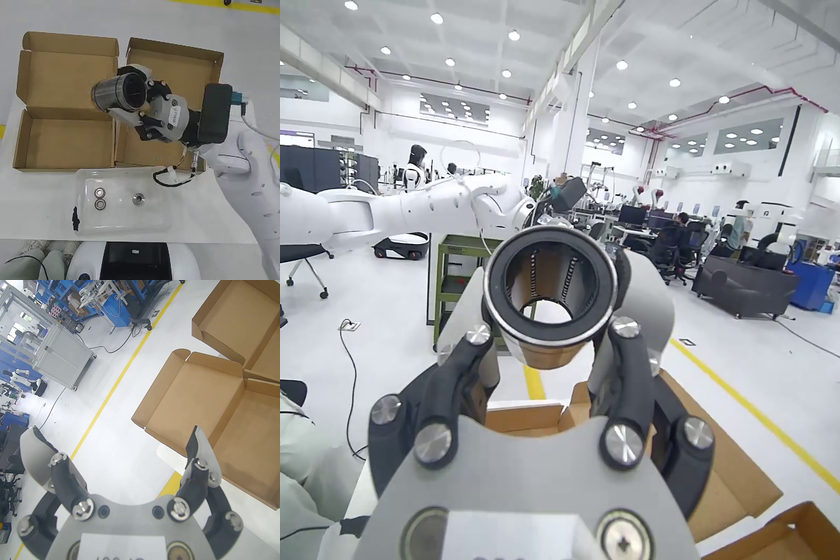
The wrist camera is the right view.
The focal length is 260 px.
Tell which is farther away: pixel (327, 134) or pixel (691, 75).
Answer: pixel (327, 134)
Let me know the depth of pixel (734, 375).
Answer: It's 2.01 metres away.
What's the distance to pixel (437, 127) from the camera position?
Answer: Maybe 5.66 metres.
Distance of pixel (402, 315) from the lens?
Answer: Close to 1.96 metres.
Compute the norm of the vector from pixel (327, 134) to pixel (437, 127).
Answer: The distance is about 2.61 metres.
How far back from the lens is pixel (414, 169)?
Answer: I'd estimate 2.94 metres.
